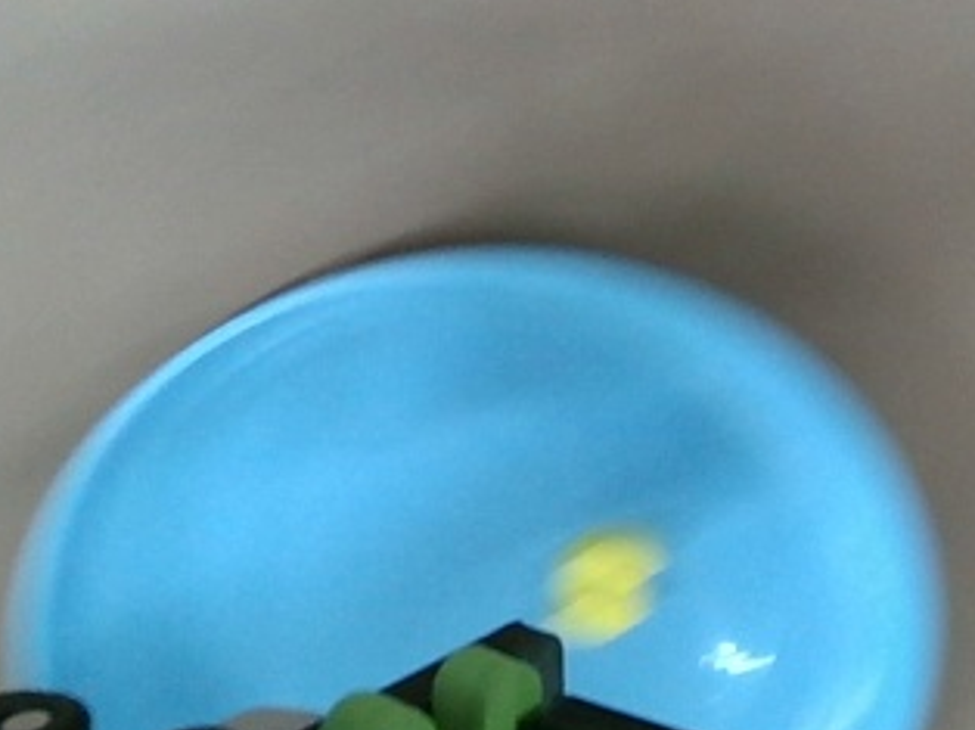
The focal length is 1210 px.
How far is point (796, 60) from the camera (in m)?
0.255
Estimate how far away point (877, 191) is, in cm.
26.4
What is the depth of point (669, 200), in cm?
26.1
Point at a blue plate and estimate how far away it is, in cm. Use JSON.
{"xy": [433, 448], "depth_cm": 26.8}
